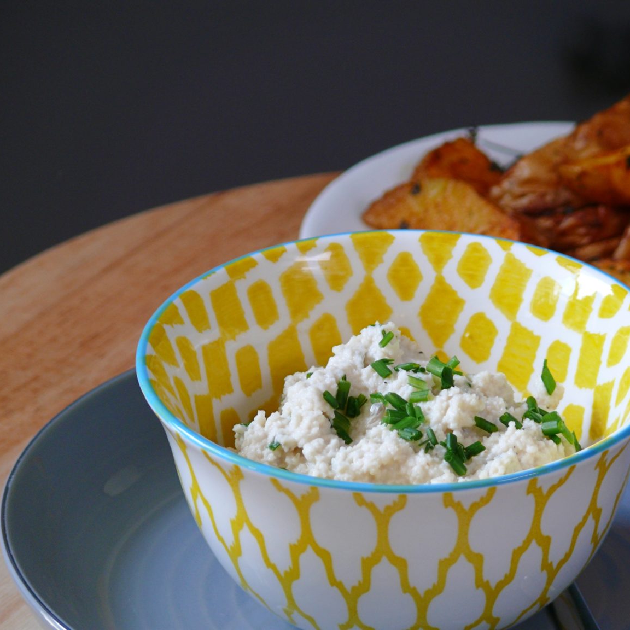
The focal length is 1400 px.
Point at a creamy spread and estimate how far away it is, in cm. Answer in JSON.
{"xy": [404, 418], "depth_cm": 31.3}
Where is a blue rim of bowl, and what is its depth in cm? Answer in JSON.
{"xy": [396, 490], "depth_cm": 27.3}
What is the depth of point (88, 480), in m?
0.353
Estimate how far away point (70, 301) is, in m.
0.481
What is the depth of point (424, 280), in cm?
37.1
